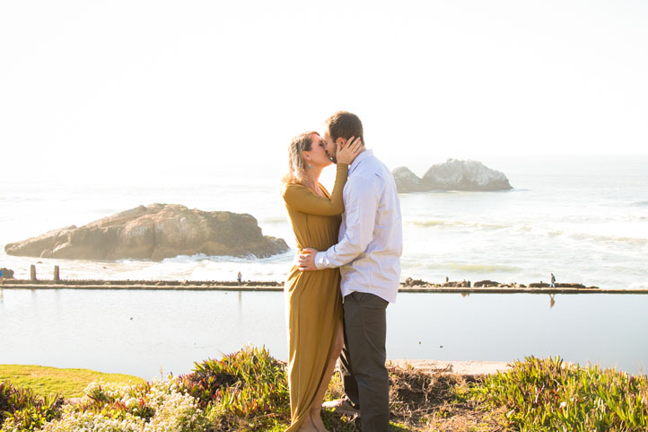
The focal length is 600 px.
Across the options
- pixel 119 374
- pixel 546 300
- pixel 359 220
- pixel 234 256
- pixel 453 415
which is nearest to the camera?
pixel 359 220

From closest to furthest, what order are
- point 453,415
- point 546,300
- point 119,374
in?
1. point 453,415
2. point 119,374
3. point 546,300

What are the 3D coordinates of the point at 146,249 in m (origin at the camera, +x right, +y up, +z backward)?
(-12.98, -2.45, -44.52)

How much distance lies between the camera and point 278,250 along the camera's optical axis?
44000 mm

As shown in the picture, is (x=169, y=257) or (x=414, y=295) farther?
(x=169, y=257)

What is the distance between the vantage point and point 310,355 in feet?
12.4

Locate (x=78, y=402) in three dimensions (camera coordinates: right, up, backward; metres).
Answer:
(-2.17, -1.65, -5.38)

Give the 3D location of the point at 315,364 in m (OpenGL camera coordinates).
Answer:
(-0.05, -0.94, -3.81)

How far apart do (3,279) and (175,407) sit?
99.4 ft

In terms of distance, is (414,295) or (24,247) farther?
(24,247)

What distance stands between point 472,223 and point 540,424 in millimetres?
53316

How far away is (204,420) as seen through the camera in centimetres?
417

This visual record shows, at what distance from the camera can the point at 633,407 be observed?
3867 millimetres

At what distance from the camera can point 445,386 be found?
5.11 m

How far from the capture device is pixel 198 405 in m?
4.51

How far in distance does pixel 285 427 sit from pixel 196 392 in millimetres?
1160

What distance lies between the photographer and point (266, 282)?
95.7 feet

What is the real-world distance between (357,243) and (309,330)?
71 cm

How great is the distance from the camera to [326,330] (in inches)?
150

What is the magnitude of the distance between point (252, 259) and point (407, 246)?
11508 millimetres

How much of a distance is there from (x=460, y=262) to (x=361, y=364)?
112ft

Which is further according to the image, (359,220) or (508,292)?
(508,292)

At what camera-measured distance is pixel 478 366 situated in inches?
230
